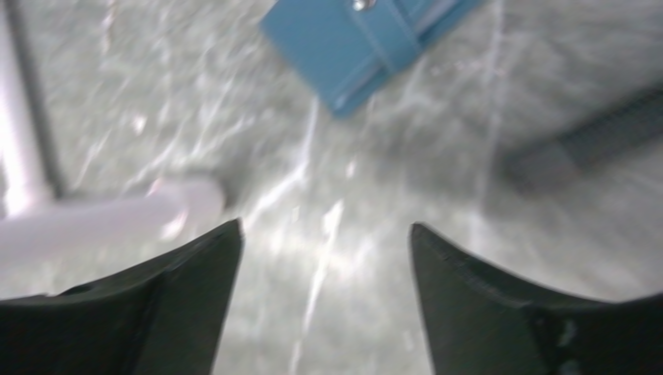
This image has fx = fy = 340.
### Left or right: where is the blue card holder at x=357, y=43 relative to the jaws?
Right.

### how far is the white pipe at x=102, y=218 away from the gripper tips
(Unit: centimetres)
12.3 cm.

